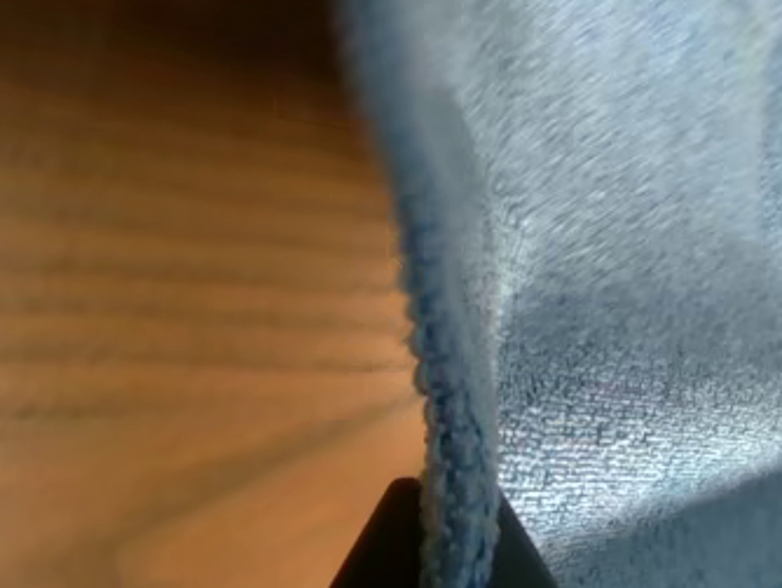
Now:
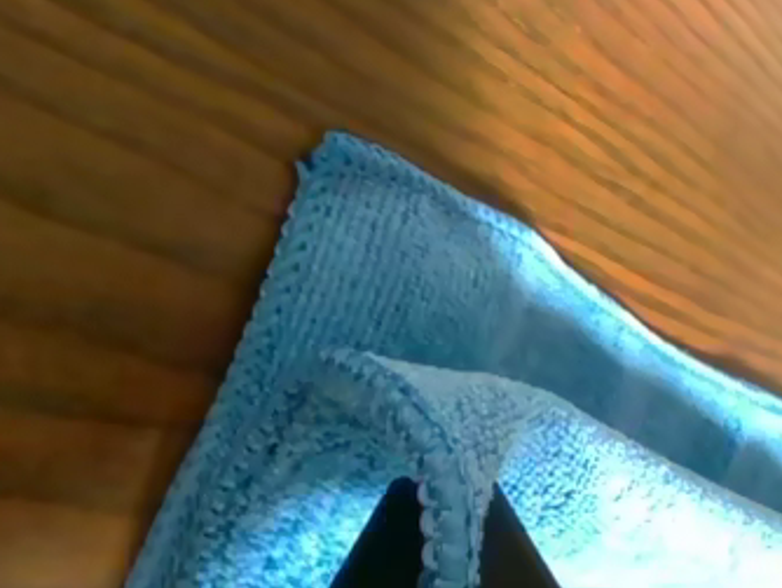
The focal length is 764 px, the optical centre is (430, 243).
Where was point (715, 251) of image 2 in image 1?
out of view
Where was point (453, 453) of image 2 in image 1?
moved
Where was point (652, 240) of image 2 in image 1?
out of view
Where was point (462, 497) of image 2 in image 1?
moved
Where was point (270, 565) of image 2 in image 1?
out of view
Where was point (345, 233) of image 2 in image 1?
out of view
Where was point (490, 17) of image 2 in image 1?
out of view
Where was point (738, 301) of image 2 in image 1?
out of view
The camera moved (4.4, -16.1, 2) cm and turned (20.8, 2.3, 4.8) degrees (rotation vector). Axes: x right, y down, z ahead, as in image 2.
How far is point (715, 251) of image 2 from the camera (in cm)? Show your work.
Same point in image 1: out of view, so can't triangulate
Estimated depth ≈ 20.9 cm
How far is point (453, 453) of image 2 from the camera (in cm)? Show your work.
Same point in image 1: it moved, so can't triangulate
Estimated depth ≈ 8.5 cm
